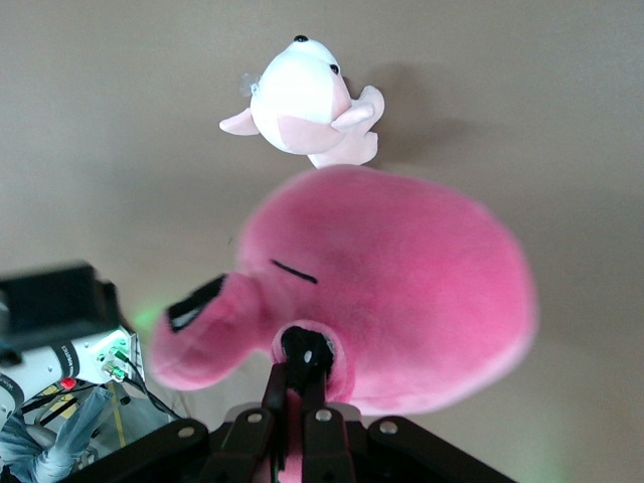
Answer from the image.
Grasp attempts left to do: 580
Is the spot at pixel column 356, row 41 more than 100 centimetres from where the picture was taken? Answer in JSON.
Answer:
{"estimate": false}
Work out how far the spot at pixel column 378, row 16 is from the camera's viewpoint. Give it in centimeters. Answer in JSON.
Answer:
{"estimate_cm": 46.4}
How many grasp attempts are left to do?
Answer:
580 grasp attempts
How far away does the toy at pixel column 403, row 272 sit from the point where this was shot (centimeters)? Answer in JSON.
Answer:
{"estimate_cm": 18.4}
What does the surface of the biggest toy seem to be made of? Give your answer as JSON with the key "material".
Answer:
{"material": "plush fabric"}
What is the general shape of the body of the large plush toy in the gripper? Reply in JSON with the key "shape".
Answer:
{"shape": "rounded"}
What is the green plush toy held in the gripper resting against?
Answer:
The held plush is pink, not green.
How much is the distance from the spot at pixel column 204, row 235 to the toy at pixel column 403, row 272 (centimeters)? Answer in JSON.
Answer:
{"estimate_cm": 59.2}
